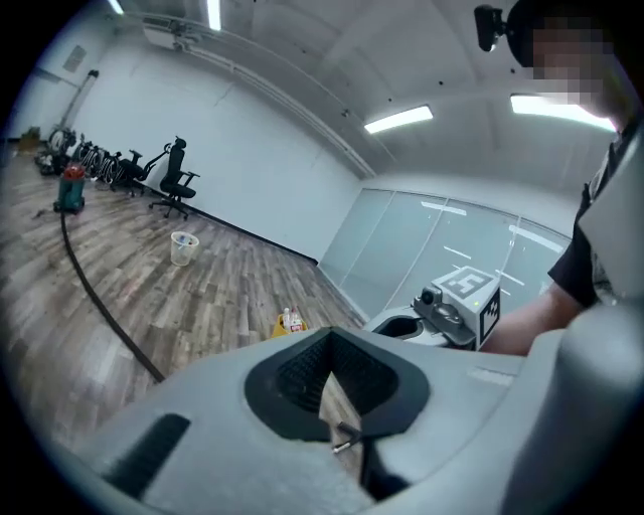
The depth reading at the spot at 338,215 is 3.9 m.
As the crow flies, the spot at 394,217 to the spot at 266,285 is 2.4 m.
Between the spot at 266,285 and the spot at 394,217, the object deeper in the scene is the spot at 394,217.
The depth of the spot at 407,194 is 2.6 m.
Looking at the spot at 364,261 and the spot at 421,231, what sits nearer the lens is the spot at 421,231.
